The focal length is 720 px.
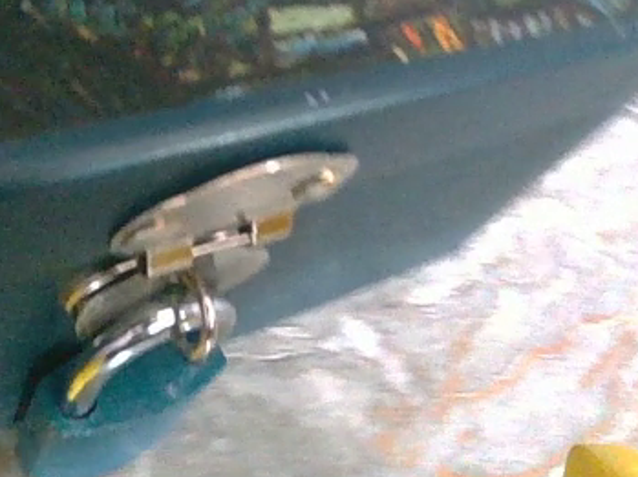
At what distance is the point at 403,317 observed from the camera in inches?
5.48

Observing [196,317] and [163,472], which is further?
[163,472]

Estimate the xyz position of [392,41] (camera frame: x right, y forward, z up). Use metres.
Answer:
(0.006, 0.061, 0.017)

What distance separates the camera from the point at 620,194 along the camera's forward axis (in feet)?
0.593

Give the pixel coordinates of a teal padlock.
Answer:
(114, 408)

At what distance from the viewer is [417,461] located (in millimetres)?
126

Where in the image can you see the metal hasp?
[236, 201]

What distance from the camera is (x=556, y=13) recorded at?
0.070m

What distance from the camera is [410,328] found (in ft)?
0.455

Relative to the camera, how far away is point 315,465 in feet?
0.390

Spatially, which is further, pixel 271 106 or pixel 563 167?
pixel 563 167

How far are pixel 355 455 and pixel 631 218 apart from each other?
3.84 inches

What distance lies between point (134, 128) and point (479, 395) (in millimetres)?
105

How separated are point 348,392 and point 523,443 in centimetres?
3.5

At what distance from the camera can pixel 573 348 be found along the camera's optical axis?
0.152m

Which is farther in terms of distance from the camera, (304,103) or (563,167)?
(563,167)

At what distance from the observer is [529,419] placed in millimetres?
140

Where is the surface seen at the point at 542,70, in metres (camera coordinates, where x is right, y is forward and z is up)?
(0.020, 0.067, 0.015)

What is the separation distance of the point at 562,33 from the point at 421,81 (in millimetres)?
18
